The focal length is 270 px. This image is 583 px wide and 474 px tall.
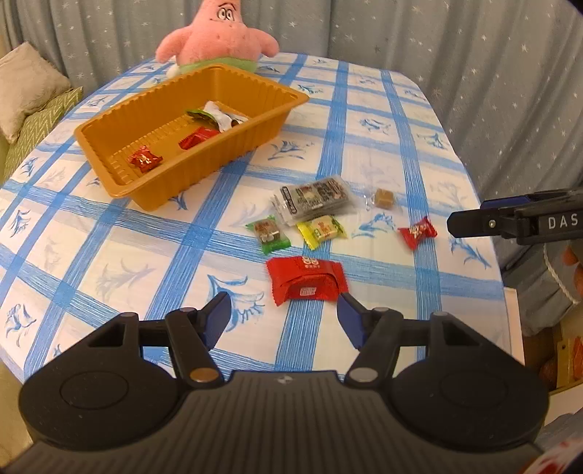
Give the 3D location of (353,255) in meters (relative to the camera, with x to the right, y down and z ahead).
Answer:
(0.066, 0.024, 0.257)

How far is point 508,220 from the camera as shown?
13.2 centimetres

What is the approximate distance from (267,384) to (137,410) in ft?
0.102

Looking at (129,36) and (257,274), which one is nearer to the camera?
(257,274)

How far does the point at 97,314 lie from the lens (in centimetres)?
20.1

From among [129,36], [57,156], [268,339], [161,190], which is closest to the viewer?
[268,339]

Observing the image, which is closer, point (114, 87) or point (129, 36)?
point (114, 87)

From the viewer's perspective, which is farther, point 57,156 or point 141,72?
point 141,72

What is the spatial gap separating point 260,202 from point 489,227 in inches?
8.90

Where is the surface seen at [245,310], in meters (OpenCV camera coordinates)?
(-0.033, 0.066, 0.219)

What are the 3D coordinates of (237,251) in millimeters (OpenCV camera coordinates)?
(-45, 19, 255)

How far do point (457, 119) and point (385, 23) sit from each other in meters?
0.416

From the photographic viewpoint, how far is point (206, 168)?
302 mm

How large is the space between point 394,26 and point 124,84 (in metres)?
0.746

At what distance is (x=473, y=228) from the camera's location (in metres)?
0.166

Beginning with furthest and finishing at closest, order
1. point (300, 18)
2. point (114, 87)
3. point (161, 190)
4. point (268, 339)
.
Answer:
1. point (300, 18)
2. point (114, 87)
3. point (161, 190)
4. point (268, 339)

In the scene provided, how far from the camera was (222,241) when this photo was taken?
0.854ft

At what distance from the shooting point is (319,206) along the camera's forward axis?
10.58 inches

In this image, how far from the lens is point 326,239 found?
26.5 centimetres

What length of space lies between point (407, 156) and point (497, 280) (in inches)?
8.71

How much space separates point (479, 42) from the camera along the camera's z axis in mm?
513

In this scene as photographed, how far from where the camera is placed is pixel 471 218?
0.545ft

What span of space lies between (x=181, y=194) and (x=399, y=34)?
0.741 metres
